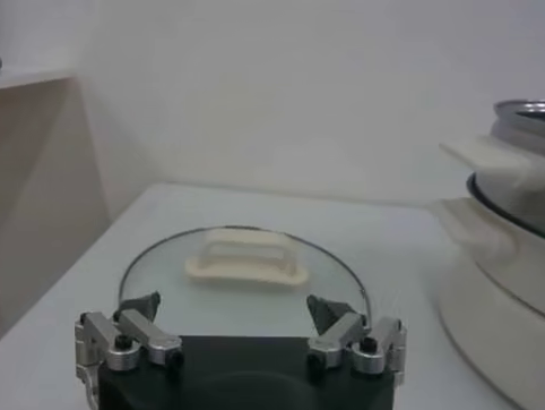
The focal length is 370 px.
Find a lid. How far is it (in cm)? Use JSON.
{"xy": [210, 307], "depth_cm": 40.6}
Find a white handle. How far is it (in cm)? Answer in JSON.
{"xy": [496, 160], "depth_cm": 26.3}
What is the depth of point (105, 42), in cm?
65.9
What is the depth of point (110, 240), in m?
0.526
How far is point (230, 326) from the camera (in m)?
0.383
